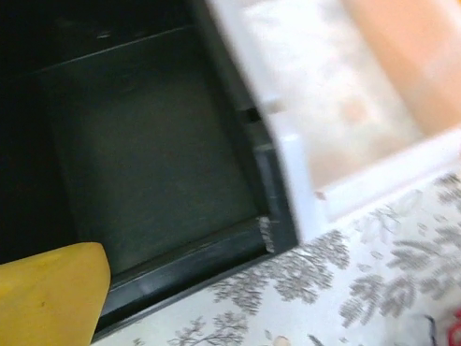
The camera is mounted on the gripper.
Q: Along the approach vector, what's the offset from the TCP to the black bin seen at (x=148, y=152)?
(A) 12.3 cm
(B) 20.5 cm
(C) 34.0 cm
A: A
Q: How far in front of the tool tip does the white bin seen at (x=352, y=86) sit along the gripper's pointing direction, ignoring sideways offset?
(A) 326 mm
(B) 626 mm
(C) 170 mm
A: C
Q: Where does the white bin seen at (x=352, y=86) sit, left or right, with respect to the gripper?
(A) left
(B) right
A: B
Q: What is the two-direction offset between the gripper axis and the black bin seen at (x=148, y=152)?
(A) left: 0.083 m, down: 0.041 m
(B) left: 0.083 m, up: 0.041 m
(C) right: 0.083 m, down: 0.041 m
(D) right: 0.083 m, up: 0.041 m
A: A
